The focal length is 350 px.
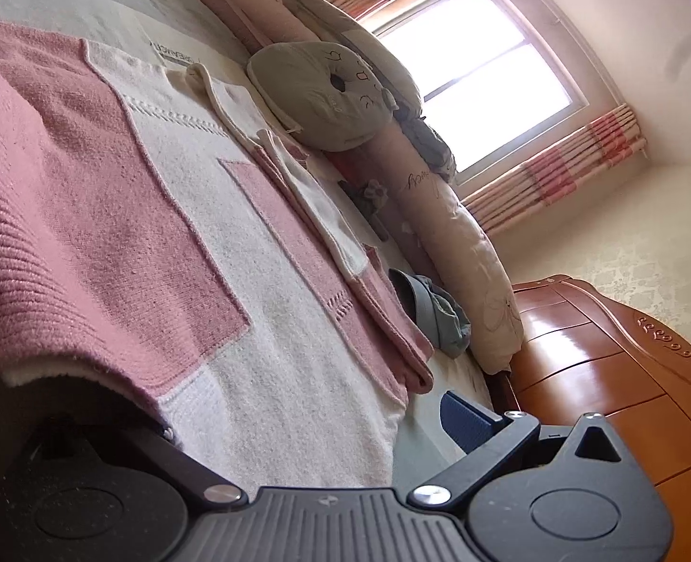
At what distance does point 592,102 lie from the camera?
207.4 centimetres

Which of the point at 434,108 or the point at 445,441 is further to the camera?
the point at 434,108

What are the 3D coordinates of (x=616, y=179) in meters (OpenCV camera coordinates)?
(2.182, -0.864, 2.150)

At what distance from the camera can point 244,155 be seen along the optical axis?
36.3cm

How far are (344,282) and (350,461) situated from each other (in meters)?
0.206

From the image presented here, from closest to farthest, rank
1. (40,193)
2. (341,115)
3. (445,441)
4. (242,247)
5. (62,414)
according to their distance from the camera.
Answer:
(62,414) → (40,193) → (242,247) → (445,441) → (341,115)

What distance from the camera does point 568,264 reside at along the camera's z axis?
182.1cm

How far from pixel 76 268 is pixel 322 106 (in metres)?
0.643

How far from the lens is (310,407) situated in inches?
8.20

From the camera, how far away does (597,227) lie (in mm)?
1934

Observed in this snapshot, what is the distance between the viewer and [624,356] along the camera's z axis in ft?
2.670

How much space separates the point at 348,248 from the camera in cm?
43.4

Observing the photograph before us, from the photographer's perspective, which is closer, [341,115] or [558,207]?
[341,115]

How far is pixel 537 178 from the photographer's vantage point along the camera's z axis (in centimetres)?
223.0

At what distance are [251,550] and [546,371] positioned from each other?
44.03 inches

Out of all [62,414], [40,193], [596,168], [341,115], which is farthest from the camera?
[596,168]

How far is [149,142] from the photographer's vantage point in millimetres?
213

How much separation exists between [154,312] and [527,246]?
274.3 cm

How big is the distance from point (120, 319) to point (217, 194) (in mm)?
154

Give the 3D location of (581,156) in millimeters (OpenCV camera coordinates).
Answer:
(1771, -962, 2115)

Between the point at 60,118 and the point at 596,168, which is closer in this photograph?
the point at 60,118

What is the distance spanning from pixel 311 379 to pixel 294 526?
18.5 centimetres

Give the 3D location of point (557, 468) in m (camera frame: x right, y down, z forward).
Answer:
(0.046, 0.038, 0.058)
